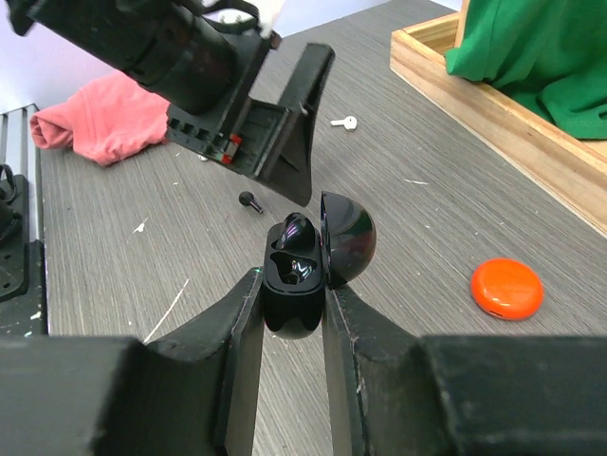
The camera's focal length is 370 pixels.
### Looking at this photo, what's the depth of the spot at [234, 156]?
0.25 m

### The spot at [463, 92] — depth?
0.41 m

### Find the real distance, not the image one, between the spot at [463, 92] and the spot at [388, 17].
0.34 m

